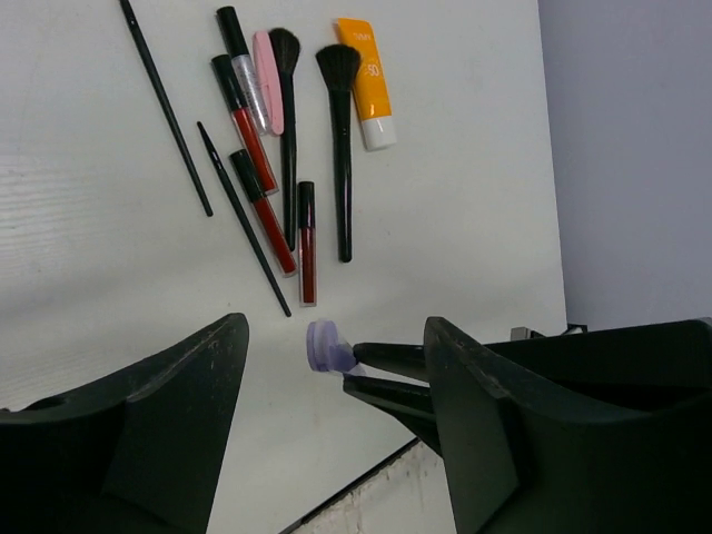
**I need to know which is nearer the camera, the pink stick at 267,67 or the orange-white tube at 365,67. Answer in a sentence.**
Measured from the camera, the closer of the pink stick at 267,67 and the orange-white tube at 365,67 is the pink stick.

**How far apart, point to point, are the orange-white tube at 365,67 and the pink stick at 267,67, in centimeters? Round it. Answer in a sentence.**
Going straight from the orange-white tube at 365,67 to the pink stick at 267,67 covers 10cm.

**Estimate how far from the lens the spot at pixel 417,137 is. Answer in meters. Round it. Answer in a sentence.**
The spot at pixel 417,137 sits 0.46m from the camera.

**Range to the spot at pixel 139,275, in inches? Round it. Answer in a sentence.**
Seen from the camera, the spot at pixel 139,275 lies at a depth of 11in.

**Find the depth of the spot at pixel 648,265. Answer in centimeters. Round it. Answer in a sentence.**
In camera coordinates, the spot at pixel 648,265 has a depth of 67cm.

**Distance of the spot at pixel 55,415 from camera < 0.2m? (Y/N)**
Y.

